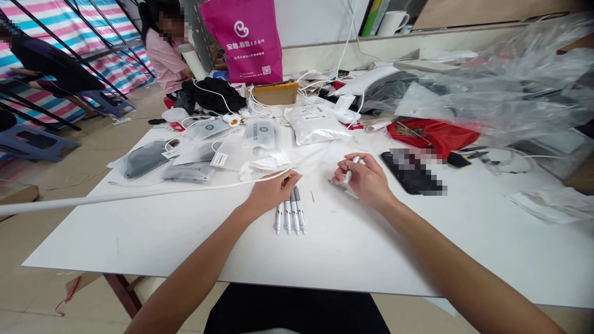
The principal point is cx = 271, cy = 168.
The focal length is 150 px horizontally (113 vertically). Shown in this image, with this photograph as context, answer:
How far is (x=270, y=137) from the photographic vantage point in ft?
1.574

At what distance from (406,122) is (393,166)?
0.217m

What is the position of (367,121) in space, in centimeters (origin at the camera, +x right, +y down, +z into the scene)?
(34.5, -22.5, 52.4)

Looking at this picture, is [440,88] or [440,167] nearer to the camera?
[440,167]

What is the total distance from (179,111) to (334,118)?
0.564 m

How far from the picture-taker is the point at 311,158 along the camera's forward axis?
445 mm

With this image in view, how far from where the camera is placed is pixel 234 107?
1.974 feet

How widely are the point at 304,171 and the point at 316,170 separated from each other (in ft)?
0.111

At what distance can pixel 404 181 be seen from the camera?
0.405 metres

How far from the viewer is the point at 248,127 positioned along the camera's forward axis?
509 mm

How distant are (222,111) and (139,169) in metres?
0.402

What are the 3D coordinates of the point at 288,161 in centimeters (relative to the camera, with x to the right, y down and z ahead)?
(4.8, -2.8, 42.6)

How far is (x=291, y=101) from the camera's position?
0.640 meters

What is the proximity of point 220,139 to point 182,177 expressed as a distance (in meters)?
0.196

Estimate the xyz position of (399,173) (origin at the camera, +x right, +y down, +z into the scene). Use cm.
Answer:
(35.9, 1.9, 41.1)

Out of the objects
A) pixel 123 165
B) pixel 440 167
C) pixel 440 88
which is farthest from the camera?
pixel 440 88

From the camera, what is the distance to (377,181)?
262 mm

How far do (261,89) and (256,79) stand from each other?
0.270 meters

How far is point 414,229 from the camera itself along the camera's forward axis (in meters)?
0.244

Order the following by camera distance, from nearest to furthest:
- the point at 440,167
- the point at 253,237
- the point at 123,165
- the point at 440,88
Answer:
the point at 253,237 → the point at 440,167 → the point at 123,165 → the point at 440,88

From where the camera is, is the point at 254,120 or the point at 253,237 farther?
the point at 254,120

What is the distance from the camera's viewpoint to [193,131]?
0.549 metres

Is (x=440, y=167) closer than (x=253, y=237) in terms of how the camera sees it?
No
